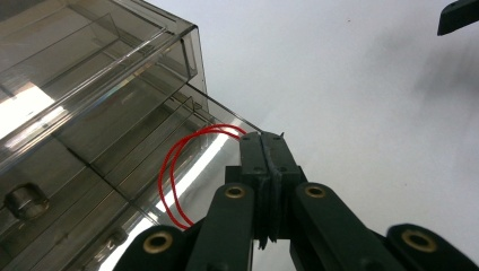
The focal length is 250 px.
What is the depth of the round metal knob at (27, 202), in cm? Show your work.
Real span ≈ 1.4 cm
Opposite edges: (16, 187), (37, 216)
Span in the image = sqrt((37 - 16)^2 + (216 - 187)^2) = 36 px
Depth = focal length * real span / span in the image = 250 * 1.4 / 36 = 9.7 cm
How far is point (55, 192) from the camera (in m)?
0.11
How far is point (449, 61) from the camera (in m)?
0.28
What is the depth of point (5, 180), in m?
0.09
